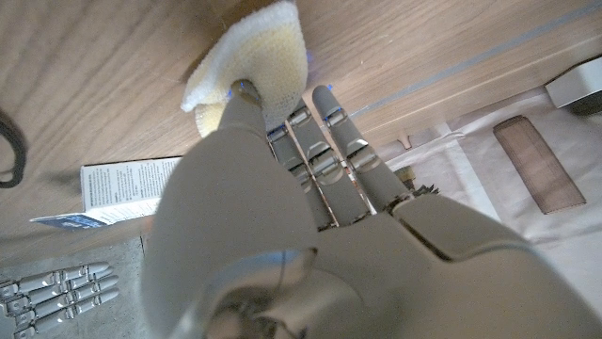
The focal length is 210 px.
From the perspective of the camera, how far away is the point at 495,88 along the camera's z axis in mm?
322

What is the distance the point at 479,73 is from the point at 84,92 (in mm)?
361

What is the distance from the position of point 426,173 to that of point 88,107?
1.665 feet

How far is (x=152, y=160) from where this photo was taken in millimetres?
209

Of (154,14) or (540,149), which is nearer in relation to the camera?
(154,14)

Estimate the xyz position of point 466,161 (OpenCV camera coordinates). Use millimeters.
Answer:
(333, -24, 410)

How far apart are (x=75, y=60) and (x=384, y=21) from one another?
0.160 meters

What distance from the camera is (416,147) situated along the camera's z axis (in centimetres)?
45.0

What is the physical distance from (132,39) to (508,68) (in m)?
0.375

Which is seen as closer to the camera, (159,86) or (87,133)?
(159,86)

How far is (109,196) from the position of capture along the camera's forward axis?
18.6 centimetres

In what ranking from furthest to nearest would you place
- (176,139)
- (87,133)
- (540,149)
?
(540,149) → (176,139) → (87,133)

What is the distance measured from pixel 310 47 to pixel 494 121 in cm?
45.4

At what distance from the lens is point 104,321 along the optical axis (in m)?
0.758

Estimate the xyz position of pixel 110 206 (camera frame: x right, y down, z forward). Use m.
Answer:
(-0.164, 0.026, 0.185)

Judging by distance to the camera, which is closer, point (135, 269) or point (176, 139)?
point (176, 139)

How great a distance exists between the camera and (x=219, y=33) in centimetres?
10.2

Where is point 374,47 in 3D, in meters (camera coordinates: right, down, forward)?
(0.055, -0.082, 0.146)

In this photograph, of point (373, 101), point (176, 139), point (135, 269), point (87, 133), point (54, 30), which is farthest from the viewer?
point (135, 269)

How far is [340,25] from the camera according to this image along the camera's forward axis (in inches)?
4.71

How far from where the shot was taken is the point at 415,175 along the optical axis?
0.448 m

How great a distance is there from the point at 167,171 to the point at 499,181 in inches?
20.96

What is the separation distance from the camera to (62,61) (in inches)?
3.67
